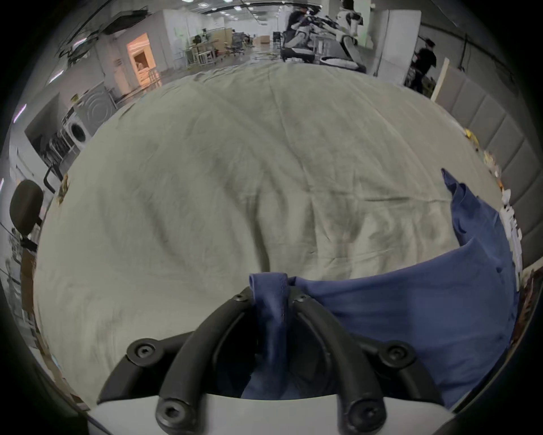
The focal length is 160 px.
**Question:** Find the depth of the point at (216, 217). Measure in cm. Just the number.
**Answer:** 13.4

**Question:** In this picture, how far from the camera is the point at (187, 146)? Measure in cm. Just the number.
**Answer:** 18.6

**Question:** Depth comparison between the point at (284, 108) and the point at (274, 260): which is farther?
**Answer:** point at (284, 108)

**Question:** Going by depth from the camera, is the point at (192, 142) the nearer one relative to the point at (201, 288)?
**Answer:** no

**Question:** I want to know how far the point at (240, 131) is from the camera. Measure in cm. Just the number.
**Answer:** 19.3

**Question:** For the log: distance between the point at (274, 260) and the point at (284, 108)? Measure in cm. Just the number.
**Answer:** 23.7

